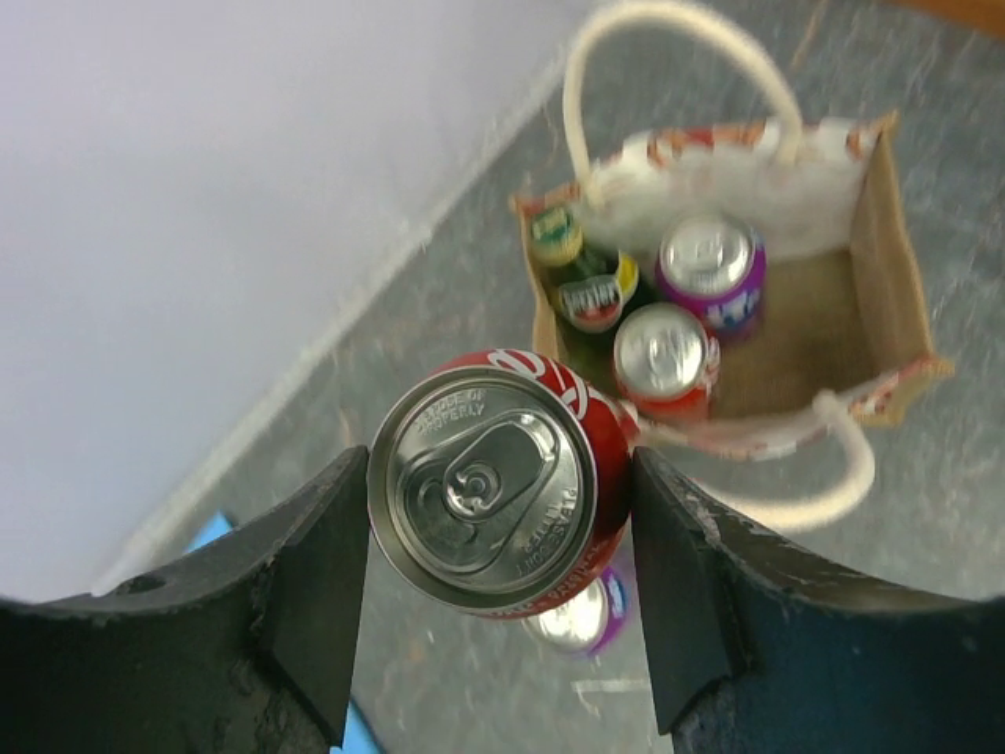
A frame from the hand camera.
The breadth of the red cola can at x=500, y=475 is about 6cm.
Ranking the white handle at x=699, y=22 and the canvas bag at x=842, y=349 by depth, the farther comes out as the canvas bag.
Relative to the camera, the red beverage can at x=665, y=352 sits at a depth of 36cm.
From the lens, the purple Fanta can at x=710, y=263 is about 36cm away.
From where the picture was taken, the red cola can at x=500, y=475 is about 13cm away.
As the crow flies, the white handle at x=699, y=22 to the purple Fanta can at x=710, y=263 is 14cm.
